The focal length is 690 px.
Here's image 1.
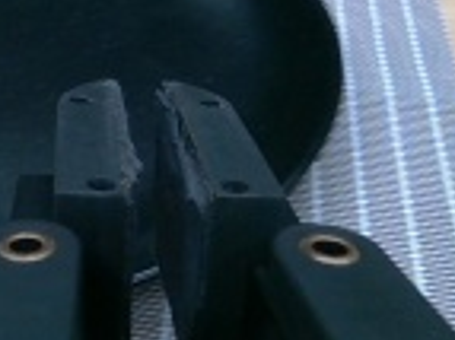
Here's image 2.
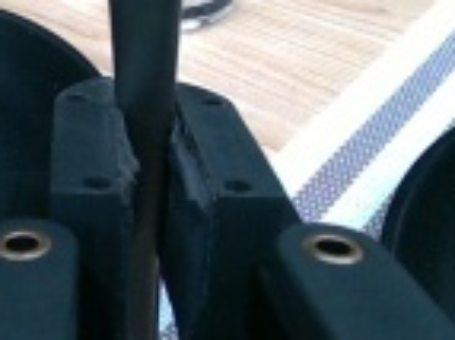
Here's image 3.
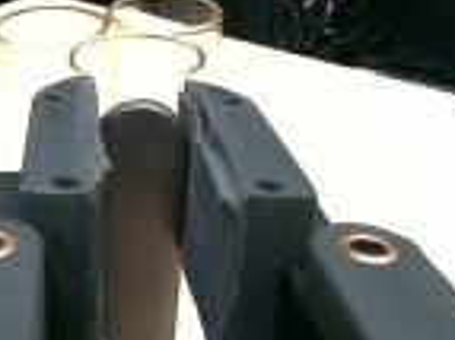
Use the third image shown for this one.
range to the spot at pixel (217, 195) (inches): 3.5
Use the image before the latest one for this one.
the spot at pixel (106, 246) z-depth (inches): 3.1
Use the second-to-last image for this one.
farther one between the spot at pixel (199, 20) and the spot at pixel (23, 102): spot at pixel (199, 20)
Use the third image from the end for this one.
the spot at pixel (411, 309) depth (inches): 2.7
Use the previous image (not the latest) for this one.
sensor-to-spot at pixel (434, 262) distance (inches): 7.6
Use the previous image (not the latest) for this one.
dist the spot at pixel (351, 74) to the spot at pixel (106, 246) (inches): 8.6
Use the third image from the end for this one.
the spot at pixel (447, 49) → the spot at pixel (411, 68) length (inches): 0.8
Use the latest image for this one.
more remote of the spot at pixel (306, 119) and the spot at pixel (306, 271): spot at pixel (306, 119)
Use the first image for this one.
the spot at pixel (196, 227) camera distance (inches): 3.3
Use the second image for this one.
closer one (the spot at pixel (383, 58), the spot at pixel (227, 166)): spot at pixel (227, 166)
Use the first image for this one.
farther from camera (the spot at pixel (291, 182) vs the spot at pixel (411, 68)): spot at pixel (411, 68)
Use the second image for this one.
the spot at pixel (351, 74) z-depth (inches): 11.2
